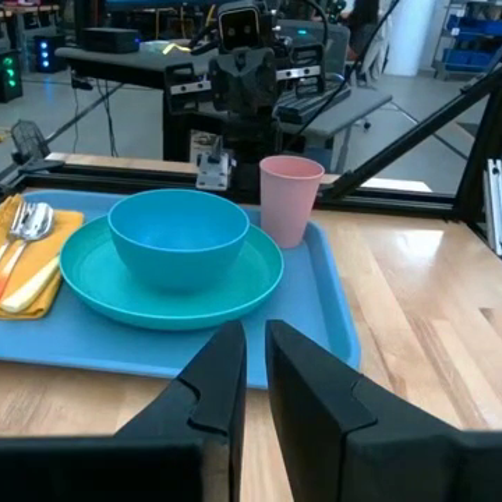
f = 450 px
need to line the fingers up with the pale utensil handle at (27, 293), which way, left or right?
left
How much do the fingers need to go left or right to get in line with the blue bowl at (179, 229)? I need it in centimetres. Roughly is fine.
left 5 cm
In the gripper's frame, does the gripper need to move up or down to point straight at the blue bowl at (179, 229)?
down
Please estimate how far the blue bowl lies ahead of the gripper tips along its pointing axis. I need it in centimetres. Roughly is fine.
41 cm
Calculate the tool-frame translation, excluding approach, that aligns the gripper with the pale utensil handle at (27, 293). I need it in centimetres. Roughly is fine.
left 19 cm / down 13 cm
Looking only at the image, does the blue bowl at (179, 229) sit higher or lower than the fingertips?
higher
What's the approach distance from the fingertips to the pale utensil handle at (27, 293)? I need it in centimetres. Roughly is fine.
32 cm
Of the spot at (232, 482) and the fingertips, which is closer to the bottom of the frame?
the spot at (232, 482)
